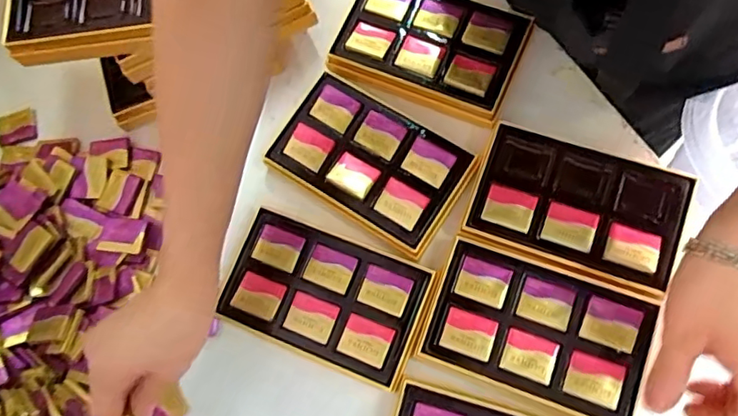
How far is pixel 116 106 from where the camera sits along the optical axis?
1.757 feet

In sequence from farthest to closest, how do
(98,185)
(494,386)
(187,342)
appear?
1. (98,185)
2. (494,386)
3. (187,342)

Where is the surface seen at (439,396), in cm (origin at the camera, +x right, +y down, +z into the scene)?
(5.5, 14.6, 43.6)

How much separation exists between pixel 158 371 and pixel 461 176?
0.28 meters

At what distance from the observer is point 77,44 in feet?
1.49

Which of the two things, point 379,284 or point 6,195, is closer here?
point 379,284

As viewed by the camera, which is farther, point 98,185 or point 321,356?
point 98,185

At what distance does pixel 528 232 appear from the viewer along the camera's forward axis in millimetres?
459

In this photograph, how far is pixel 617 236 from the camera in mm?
448

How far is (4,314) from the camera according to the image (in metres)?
0.49

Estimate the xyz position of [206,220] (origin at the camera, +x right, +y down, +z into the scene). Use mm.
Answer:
(-107, 8, 370)

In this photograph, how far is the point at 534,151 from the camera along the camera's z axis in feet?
1.57

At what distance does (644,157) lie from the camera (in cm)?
48.6

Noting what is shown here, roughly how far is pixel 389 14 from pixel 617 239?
28.4cm

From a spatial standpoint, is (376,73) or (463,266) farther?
(376,73)

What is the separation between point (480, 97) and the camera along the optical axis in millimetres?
494

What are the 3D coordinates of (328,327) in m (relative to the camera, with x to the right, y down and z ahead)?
(-0.033, 0.097, 0.458)

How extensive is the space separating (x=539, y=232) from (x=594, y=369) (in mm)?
111

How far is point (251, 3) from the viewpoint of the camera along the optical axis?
12.33 inches

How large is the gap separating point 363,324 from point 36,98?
42.2 cm

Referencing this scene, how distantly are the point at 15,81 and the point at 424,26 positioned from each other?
17.05 inches

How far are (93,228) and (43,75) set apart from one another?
0.624 feet

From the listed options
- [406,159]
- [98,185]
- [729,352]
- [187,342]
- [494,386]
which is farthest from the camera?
[98,185]
